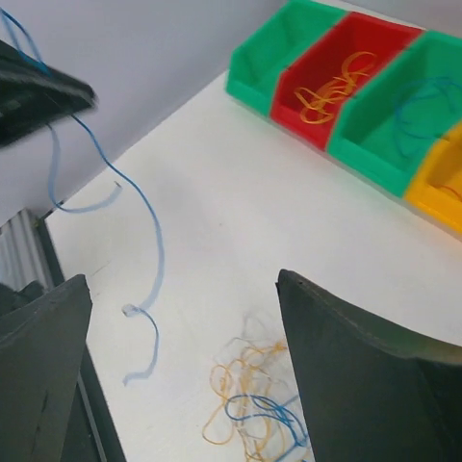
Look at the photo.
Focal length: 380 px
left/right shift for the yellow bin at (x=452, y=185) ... Right 308 mm
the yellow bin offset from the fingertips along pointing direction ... 238 mm
